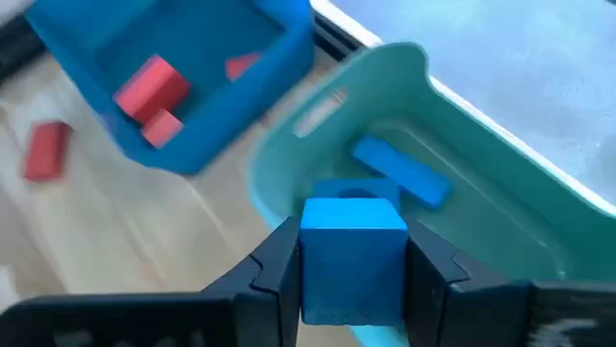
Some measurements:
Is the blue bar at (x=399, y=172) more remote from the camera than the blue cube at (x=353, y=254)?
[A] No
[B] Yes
B
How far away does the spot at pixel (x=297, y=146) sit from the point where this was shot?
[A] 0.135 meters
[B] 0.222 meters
B
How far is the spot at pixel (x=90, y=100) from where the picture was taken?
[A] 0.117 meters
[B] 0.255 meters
B
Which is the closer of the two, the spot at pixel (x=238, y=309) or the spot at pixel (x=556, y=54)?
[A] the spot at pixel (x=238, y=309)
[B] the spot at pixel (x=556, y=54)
A
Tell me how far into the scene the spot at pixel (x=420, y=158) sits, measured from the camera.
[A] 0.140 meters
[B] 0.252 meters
B
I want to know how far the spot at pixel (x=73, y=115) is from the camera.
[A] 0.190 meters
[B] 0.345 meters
B
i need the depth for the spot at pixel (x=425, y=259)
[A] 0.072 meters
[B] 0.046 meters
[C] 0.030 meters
A
